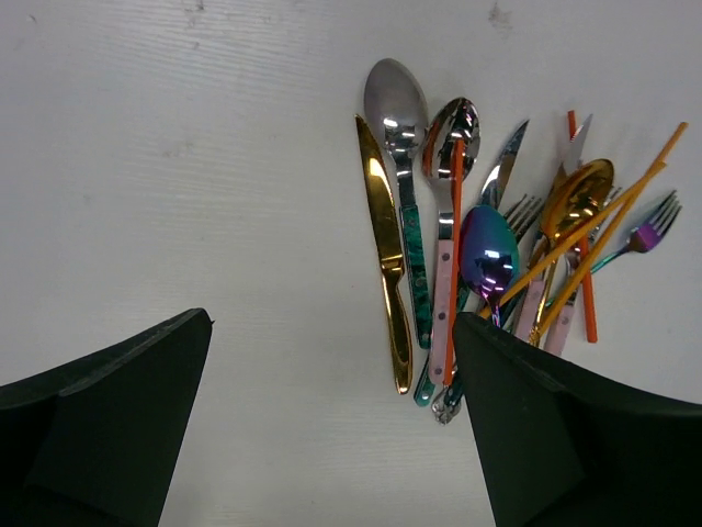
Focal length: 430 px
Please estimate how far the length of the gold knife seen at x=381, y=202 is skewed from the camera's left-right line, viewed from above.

81°

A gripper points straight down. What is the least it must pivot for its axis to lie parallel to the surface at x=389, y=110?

86°

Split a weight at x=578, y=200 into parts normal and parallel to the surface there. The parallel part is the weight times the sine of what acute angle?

33°

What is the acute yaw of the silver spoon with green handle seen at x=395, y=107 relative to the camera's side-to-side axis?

86°

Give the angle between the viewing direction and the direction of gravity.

18°

